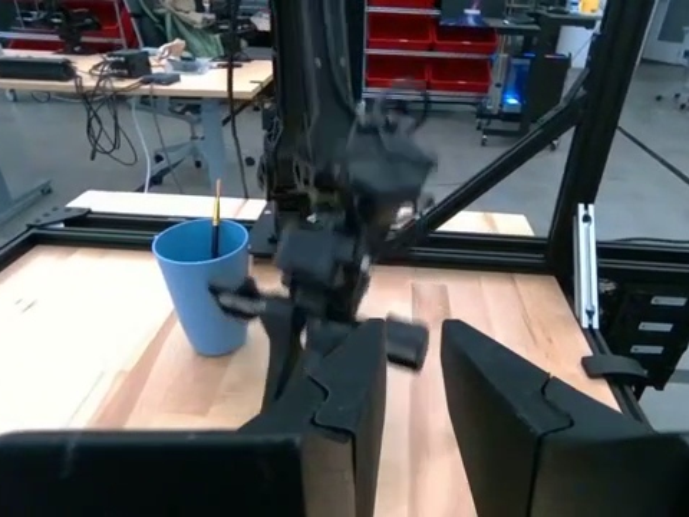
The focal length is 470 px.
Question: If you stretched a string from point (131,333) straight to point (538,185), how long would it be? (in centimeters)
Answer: Around 290.6cm, point to point.

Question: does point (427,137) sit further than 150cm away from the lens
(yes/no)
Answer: Yes

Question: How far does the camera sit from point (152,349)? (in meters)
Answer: I'd estimate 0.491m.

